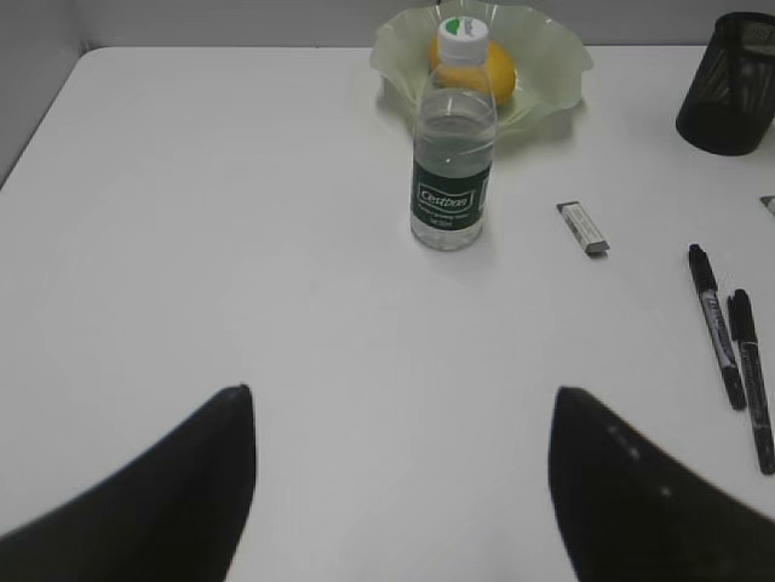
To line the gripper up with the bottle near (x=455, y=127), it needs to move 1.6 inches right.
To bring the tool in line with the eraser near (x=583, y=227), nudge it right.
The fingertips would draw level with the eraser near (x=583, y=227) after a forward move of 14.4 inches.
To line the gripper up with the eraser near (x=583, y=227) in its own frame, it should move 6.0 inches right and 2.6 inches down.
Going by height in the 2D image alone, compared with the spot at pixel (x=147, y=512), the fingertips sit higher.
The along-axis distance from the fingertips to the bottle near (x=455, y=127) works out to 12.1 inches.
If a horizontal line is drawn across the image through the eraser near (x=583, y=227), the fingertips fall below it.
